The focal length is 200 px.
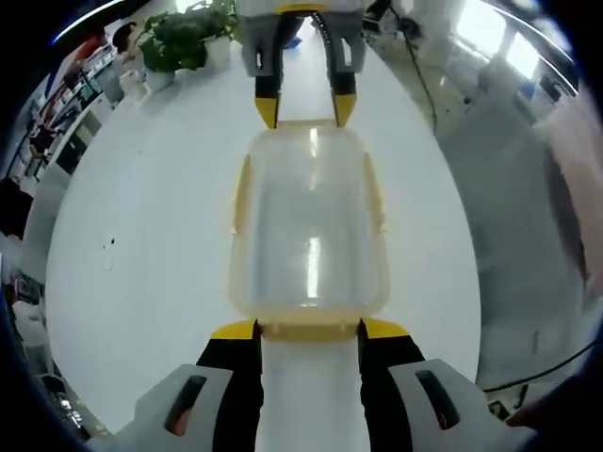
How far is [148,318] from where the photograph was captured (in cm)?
18.5

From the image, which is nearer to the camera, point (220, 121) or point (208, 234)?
point (208, 234)

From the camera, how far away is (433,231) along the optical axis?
0.749ft

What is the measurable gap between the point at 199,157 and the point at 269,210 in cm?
16.6

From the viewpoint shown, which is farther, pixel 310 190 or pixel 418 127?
pixel 418 127

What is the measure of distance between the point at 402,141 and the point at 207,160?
32.0cm

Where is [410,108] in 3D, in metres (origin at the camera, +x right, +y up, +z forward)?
(0.217, 0.248, 0.329)

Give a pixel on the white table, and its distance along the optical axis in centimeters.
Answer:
[141, 235], 23.0 centimeters

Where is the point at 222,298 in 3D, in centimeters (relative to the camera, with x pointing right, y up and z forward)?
(-9.5, -8.2, 20.1)

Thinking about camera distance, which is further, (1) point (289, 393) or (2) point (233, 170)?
(2) point (233, 170)

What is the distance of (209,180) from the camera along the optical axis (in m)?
0.261

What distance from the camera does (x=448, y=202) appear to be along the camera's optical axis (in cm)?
24.4

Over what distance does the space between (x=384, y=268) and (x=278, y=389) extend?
183 millimetres

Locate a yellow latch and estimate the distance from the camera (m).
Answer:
(308, 330), 0.110 m

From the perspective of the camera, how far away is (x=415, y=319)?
18.8 cm

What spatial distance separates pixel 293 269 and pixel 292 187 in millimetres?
100

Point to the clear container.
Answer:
(309,221)

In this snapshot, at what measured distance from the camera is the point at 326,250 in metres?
0.221

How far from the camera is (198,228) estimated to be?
0.233 m

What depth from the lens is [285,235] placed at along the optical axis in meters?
0.228
